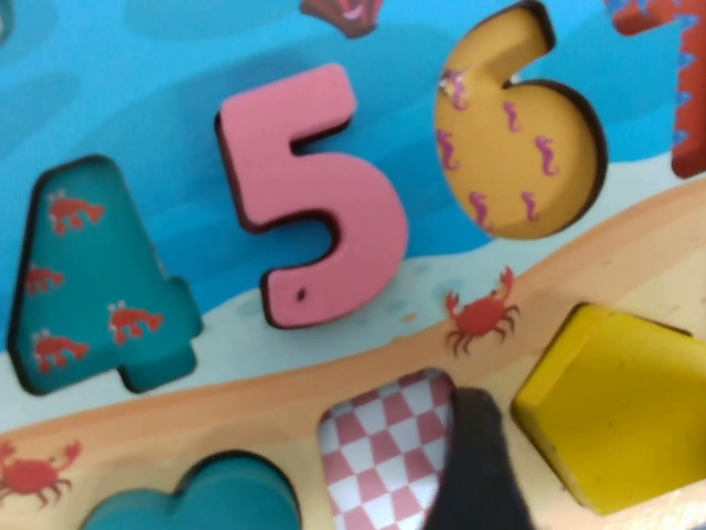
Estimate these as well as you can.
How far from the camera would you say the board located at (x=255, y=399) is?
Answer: The board located at (x=255, y=399) sits about 11.0 centimeters away.
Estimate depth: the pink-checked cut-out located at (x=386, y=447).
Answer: It's roughly 11.7 centimeters from the lens.
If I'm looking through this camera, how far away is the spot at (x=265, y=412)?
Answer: About 11.0 centimeters from the camera.
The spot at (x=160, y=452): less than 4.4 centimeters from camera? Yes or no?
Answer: No
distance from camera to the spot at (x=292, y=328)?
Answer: It's 10.9 centimeters away.
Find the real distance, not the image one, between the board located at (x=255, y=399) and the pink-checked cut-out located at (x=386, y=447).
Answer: ~2.5 centimeters
